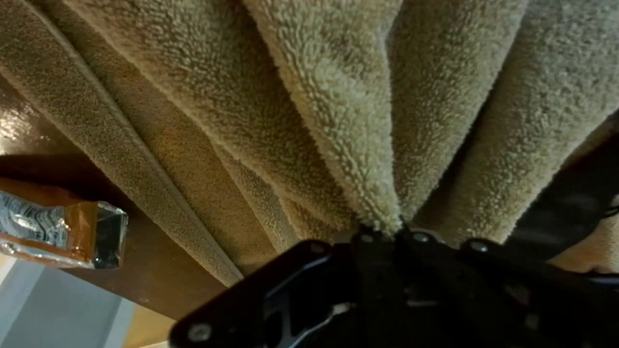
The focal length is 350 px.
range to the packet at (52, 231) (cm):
34.9
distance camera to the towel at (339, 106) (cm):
12.6
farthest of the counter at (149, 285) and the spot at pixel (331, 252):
counter at (149, 285)
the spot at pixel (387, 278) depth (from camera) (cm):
9.7
